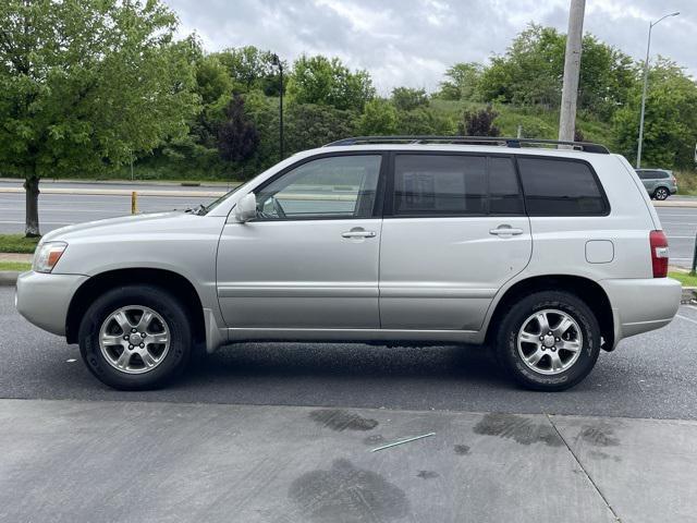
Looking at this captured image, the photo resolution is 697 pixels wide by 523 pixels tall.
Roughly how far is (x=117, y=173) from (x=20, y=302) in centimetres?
4420

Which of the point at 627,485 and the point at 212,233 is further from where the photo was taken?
the point at 212,233

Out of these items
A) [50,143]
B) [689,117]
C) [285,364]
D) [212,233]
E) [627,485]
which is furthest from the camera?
[689,117]

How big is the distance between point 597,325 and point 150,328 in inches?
129

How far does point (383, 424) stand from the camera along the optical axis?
4.41 meters

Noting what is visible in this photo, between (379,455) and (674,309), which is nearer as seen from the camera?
(379,455)

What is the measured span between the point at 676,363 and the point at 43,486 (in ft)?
16.9

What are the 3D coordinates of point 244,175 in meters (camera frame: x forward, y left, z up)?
(48.22, 7.38, 6.06)

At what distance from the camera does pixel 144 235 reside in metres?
4.89

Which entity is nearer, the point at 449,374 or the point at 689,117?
the point at 449,374

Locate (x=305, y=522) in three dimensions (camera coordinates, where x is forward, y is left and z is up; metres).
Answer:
(3.14, 0.20, -1.20)

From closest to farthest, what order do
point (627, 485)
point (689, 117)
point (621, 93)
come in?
1. point (627, 485)
2. point (689, 117)
3. point (621, 93)

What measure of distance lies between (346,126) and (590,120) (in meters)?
28.7

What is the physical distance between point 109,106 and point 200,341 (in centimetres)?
892

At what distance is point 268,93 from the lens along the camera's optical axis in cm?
7462

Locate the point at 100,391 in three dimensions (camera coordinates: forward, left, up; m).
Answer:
(5.00, 1.82, -0.96)

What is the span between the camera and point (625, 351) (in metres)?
6.42

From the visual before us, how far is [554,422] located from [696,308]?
5.20 meters

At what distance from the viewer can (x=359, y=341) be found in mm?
5074

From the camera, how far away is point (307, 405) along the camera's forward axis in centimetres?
476

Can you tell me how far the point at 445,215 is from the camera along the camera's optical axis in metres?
4.95

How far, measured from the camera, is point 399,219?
4926 millimetres

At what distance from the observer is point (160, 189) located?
38156mm
